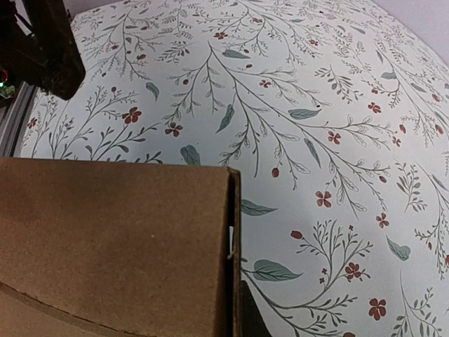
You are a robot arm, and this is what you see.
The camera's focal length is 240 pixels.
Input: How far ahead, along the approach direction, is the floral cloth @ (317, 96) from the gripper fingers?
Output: 6.7 inches
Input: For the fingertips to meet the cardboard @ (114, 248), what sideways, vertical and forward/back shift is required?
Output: 1.1 inches left, 1.9 inches up, 0.9 inches back
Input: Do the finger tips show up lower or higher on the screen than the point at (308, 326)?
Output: higher
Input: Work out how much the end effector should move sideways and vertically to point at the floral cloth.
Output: 3.7 inches right, 2.3 inches up
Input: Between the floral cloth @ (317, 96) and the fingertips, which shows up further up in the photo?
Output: the floral cloth @ (317, 96)
